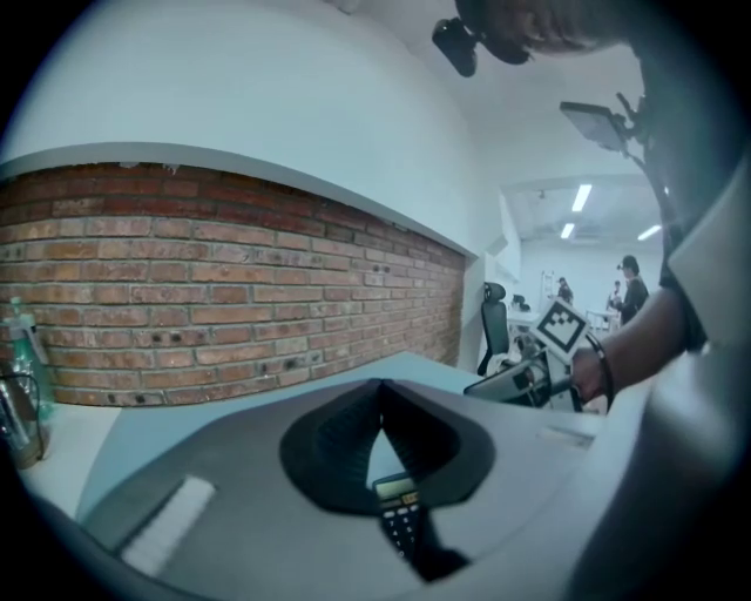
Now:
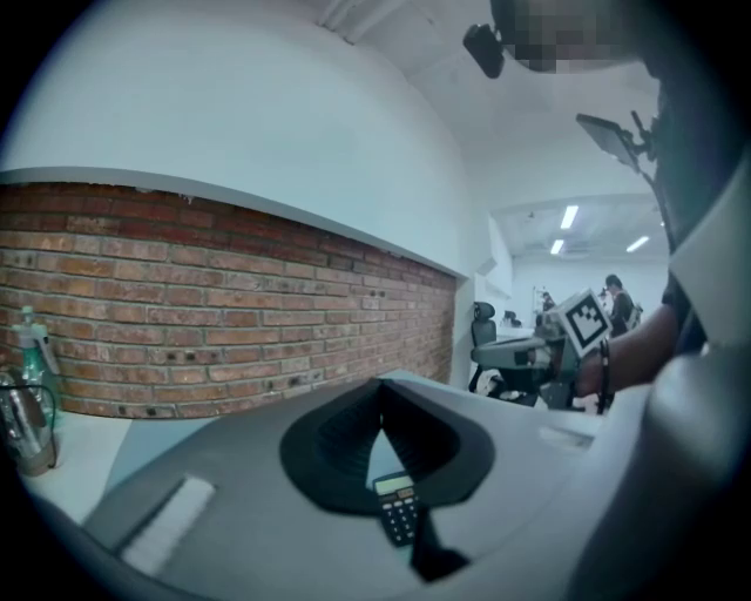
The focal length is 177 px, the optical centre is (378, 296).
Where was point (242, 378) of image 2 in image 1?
[232, 361]
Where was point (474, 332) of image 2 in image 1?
[484, 314]
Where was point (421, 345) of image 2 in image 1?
[429, 327]
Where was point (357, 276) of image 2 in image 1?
[358, 249]
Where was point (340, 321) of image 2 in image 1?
[341, 297]
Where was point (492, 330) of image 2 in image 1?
[502, 313]
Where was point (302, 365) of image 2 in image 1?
[298, 346]
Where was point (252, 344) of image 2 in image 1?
[242, 323]
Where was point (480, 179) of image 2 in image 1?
[489, 154]
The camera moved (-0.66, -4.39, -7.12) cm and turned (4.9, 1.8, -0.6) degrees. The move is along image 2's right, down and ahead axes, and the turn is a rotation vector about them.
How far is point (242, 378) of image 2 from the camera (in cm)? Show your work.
In image 1: (232, 361)
Lens distortion: too large to triangulate
Depth ≈ 46.0 cm
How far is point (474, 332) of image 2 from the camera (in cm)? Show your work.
In image 1: (484, 314)
Lens distortion: too large to triangulate
Depth ≈ 133.5 cm
